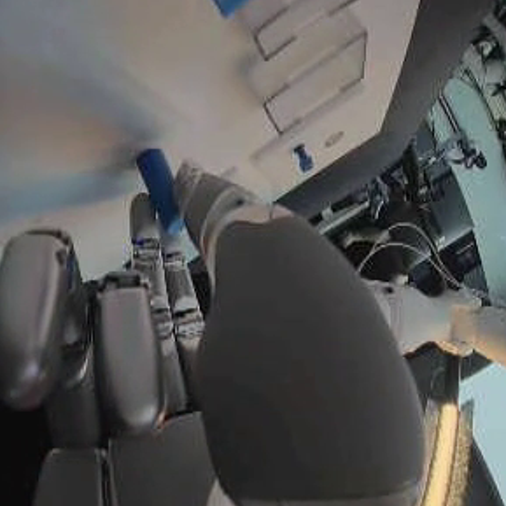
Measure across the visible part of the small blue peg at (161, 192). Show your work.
Real size ≈ 4.5 cm
Edge pixels: (147, 149), (175, 233)
Size in pixels = √((175 − 147)² + (233 − 149)²) = 89 px
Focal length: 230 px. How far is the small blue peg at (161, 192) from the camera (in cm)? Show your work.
Depth = focal length × real size / size in pixels = 230 × 4.5 / 89 = 11.6 cm
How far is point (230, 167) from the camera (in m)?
0.20
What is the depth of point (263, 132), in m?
0.18
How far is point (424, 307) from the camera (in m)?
0.38
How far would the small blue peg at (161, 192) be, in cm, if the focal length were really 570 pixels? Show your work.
Depth = focal length × real size / size in pixels = 570 × 4.5 / 89 = 28.8 cm
